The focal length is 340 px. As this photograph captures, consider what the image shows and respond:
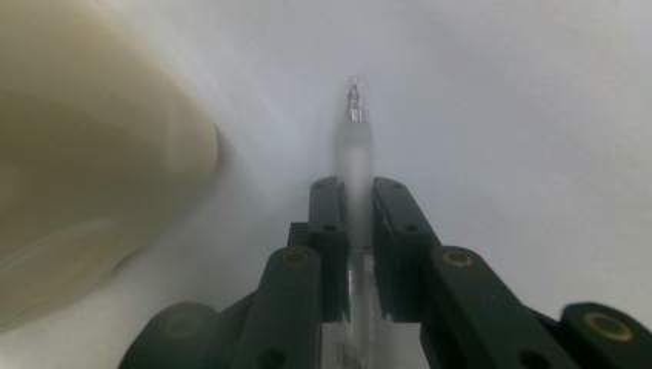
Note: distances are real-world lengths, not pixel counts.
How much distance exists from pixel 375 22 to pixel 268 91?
45mm

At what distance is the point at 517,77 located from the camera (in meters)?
0.114

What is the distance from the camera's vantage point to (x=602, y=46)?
0.373ft

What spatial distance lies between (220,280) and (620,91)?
14.9 centimetres

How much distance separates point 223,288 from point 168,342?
6.0cm

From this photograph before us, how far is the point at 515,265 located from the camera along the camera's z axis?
0.356 ft

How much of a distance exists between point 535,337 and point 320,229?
0.042m

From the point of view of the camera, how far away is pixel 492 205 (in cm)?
11.0

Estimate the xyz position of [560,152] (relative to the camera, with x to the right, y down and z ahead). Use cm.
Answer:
(7.9, -1.0, 11.1)

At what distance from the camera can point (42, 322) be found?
110 mm

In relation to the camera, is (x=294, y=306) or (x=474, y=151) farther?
(x=474, y=151)

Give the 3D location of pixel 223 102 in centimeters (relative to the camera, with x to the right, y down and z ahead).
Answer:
(-3.5, -2.8, 11.5)

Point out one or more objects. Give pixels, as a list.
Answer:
- frosted clear pen [355, 154]

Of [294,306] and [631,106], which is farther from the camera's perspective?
[631,106]

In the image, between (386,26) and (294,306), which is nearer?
(294,306)

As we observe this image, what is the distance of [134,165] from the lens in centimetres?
6.4

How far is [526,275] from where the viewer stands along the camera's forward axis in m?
0.108

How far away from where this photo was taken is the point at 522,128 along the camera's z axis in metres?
0.112
